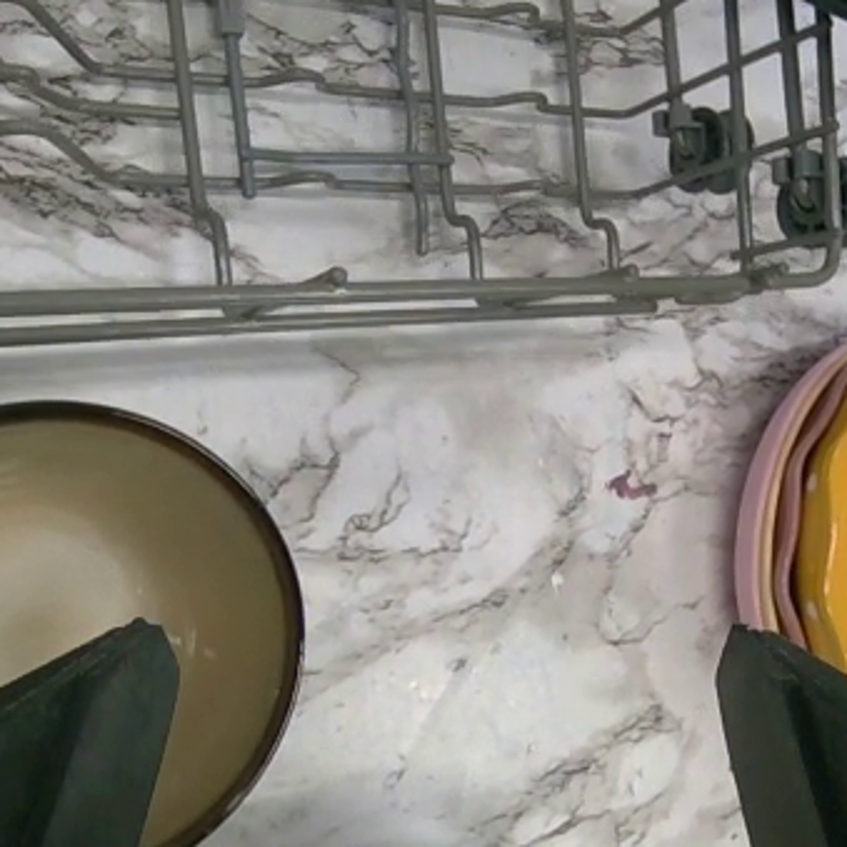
How far are the fingers' ends from the brown bowl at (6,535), in mm? Format: JSON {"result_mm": 161}
The rack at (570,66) on the left side of the tool? Format: JSON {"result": false}
Teleop check — nudging the hand 200 millimetres forward, would it still be short of the rack? Format: JSON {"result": true}
